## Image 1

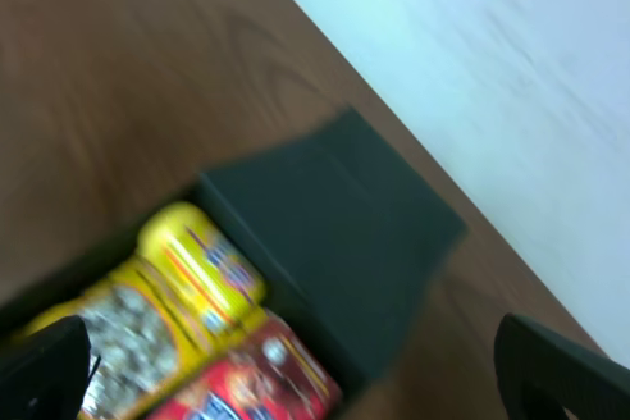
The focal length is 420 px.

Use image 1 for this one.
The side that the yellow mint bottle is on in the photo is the left.
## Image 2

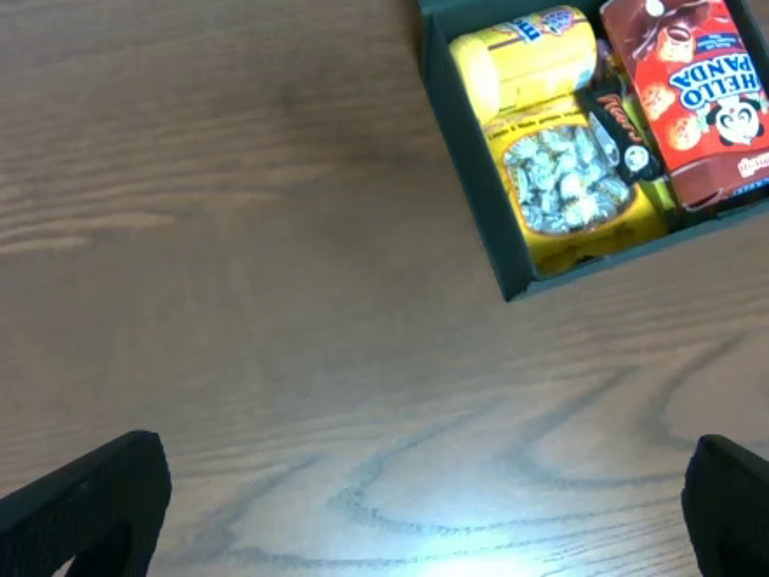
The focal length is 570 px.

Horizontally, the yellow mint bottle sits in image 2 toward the right.
